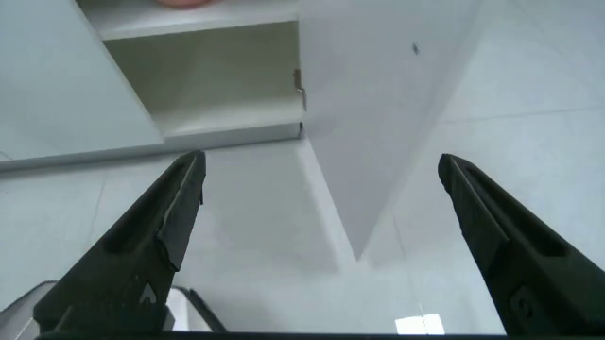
Between point (48, 114) and point (201, 100), the more distant from the lens is point (201, 100).
The distance between the camera and point (287, 85) comes out to 84 centimetres.
Measured point to point, point (287, 85) and point (48, 114) are 55 centimetres apart.
